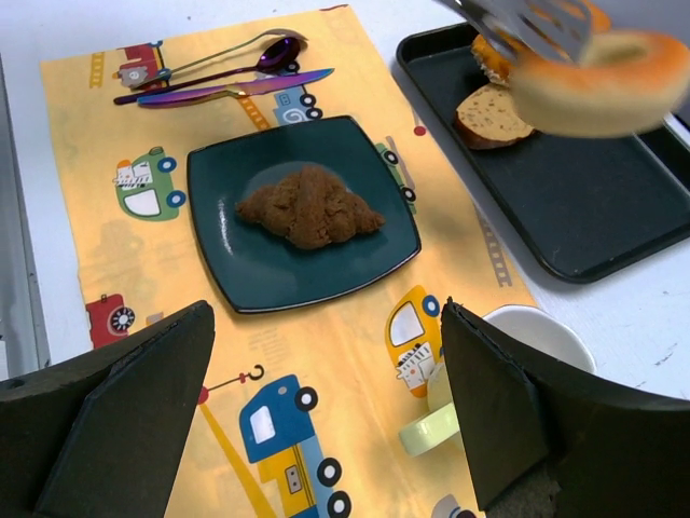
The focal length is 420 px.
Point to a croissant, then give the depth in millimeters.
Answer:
(309, 208), 337 millimeters

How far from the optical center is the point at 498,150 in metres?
0.453

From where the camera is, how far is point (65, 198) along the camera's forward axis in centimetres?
38.6

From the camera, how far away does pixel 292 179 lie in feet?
1.154

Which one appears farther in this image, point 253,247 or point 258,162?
point 258,162

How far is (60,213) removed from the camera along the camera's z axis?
37.9 cm

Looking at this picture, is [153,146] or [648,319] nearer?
[648,319]

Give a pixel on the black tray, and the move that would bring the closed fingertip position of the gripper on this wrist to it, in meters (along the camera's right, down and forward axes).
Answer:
(604,227), offset (0.266, -0.055, 0.271)

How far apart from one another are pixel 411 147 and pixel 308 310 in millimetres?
210

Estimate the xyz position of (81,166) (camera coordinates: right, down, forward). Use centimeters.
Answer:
(-25.4, -9.5, 40.2)

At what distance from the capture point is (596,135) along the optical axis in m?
0.264

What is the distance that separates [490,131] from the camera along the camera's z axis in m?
0.435

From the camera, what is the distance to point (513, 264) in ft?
1.287

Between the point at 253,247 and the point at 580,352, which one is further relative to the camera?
the point at 253,247

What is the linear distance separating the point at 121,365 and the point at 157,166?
1.205 ft

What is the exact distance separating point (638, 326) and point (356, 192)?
11.17 inches

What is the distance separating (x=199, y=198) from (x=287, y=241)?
0.087m

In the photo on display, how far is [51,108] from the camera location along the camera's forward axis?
1.414ft

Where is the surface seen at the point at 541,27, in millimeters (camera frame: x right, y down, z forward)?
(124, -150, 263)
